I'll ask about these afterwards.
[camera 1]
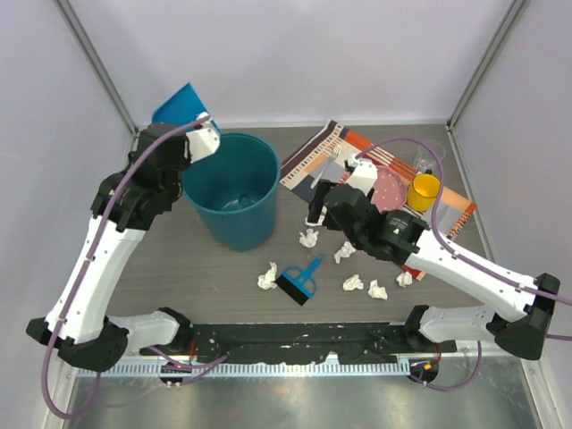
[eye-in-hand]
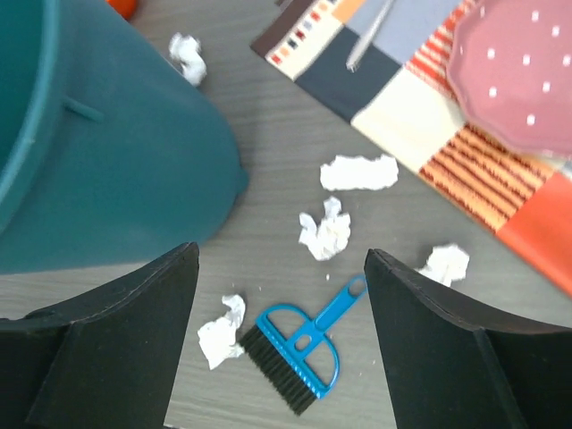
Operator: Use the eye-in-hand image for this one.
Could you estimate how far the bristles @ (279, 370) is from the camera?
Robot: Approximately 378 millimeters
